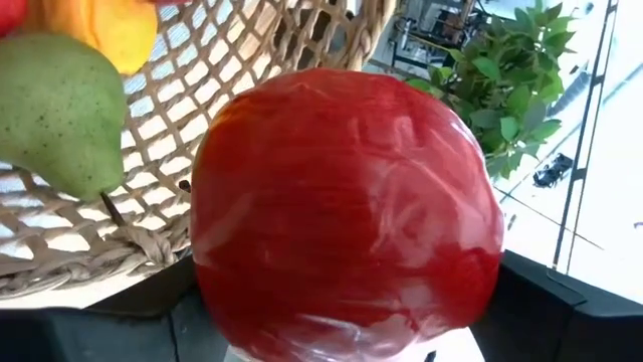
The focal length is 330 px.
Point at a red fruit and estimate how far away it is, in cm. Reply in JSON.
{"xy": [342, 210], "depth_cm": 6.2}
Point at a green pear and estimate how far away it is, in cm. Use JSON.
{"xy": [55, 111], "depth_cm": 16.4}
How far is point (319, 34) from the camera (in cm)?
24.7
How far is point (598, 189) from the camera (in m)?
3.029
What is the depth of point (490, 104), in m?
0.403
